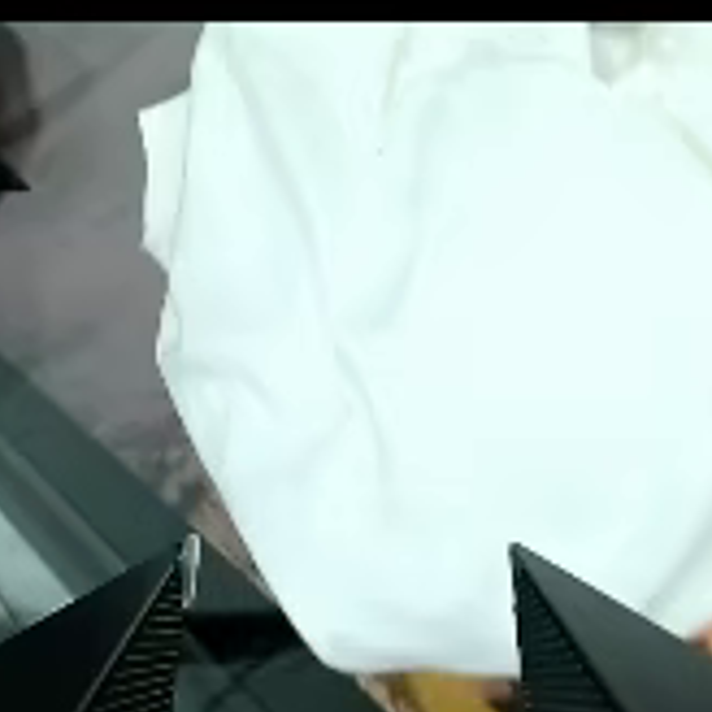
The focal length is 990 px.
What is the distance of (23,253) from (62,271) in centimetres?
5.8

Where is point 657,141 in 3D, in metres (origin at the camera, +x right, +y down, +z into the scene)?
(0.102, -0.073, 0.347)

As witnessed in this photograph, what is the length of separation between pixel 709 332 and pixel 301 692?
0.238 meters

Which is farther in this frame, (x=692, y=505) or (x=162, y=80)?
(x=162, y=80)

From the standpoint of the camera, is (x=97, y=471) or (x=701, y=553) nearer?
(x=701, y=553)

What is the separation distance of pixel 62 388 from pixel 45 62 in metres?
0.246

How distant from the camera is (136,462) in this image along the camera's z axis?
1.814 feet

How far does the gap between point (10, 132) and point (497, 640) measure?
57.0cm

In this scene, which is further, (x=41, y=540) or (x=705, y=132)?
(x=41, y=540)

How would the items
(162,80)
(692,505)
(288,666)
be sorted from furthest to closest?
(162,80) → (288,666) → (692,505)

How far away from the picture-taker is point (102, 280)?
0.615 metres

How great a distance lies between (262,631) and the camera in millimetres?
458

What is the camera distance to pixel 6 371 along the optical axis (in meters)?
0.673

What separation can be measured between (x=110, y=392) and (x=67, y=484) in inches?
2.48

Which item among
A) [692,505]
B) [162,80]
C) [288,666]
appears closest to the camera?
[692,505]

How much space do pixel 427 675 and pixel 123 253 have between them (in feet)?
1.093

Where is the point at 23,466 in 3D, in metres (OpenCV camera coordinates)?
(-0.207, 0.069, 0.615)

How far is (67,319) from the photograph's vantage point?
635 millimetres

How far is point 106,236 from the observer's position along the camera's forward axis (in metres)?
0.621

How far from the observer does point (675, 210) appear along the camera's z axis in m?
0.334

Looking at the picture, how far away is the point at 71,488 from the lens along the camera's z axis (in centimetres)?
58.8

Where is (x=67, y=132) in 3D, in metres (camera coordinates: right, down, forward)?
(-0.193, -0.149, 0.679)

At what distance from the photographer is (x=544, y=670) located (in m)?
0.165
